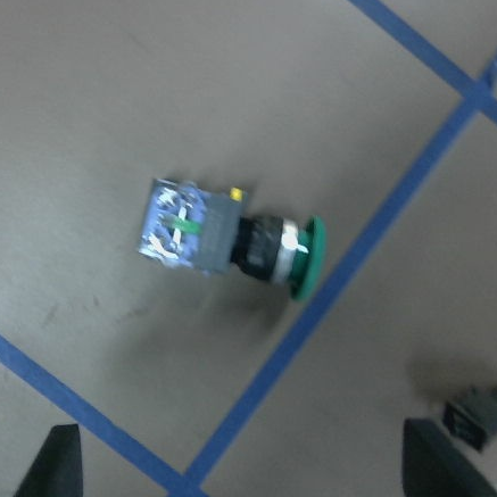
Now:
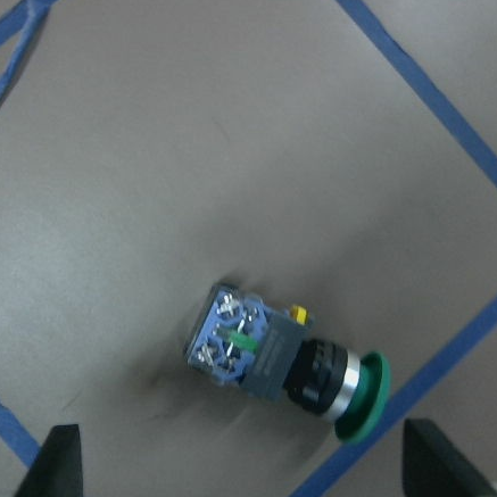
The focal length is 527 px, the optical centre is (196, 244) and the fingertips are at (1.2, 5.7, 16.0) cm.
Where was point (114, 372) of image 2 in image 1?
[83, 281]
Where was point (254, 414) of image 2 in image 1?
[219, 296]
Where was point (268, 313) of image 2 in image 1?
[205, 196]
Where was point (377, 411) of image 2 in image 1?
[316, 265]
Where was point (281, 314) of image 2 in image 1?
[217, 195]
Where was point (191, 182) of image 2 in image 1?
[116, 96]
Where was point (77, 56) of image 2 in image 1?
out of view
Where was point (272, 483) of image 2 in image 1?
[246, 355]
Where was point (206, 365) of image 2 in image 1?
[157, 253]
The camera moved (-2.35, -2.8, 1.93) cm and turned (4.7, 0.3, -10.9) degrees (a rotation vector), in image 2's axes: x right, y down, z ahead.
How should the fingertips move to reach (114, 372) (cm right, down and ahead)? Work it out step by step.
Match in image 1: (83, 281)
Lens distortion: small
Without the rotation = (83, 281) rotated by (-4.7, -0.3, 10.9) degrees = (70, 302)
Shift in y = 302 - 372 = -70 px
Pixels from centre = 302 - 244 = 58 px
Depth = (focal length * move down - pixels from centre * move ahead) / shift = (527 * (-2.8) - 58 * 1.93) / (-70) = (-1475.6 - 111.94) / (-70) = -1587.54 / (-70) = 22.7 cm
Right of the camera = (x - centre x) * depth / focal length = (114 - 196) * 22.7 / 527 = -3.5 cm
Down from the camera = (y - centre y) * depth / focal length = (372 - 244) * 22.7 / 527 = 5.5 cm
From the fingertips = (right, down, depth) - fingertips = (-3.5, 5.5, 22.7) - (1.2, 5.7, 16.0) = (-4.7, -0.2, 6.7) cm
Between the fingers? no
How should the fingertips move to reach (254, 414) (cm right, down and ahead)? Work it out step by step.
Match in image 1: (219, 296)
Lens distortion: small
Without the rotation = (219, 296) rotated by (-4.7, -0.3, 10.9) degrees = (202, 343)
Shift in y = 343 - 414 = -71 px
Pixels from centre = 343 - 244 = 99 px
Depth = (focal length * move down - pixels from centre * move ahead) / shift = (527 * (-2.8) - 99 * 1.93) / (-71) = (-1475.6 - 191.07) / (-71) = -1666.67 / (-71) = 23.5 cm
Right of the camera = (x - centre x) * depth / focal length = (254 - 196) * 23.5 / 527 = 2.6 cm
Down from the camera = (y - centre y) * depth / focal length = (414 - 244) * 23.5 / 527 = 7.6 cm
From the fingertips = (right, down, depth) - fingertips = (2.6, 7.6, 23.5) - (1.2, 5.7, 16.0) = (1.4, 1.9, 7.5) cm
Between the fingers? no
